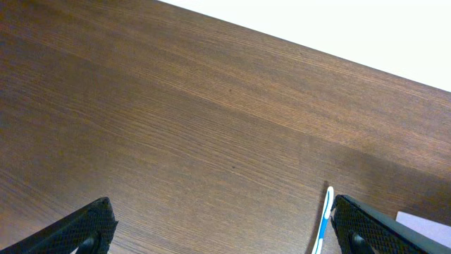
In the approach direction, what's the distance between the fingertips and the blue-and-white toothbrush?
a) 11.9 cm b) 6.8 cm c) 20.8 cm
c
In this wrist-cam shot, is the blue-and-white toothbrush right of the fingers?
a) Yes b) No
a
